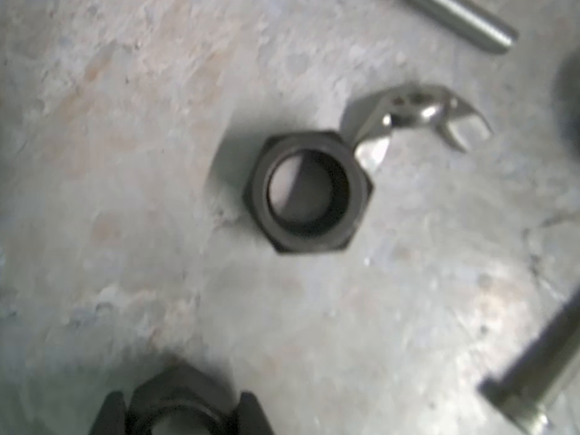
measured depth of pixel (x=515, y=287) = 4 in.
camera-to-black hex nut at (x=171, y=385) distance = 3 in.
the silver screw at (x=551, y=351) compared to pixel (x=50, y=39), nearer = Pixel (x=50, y=39).
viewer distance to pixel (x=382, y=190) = 4 in.
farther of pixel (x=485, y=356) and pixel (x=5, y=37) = Pixel (x=485, y=356).
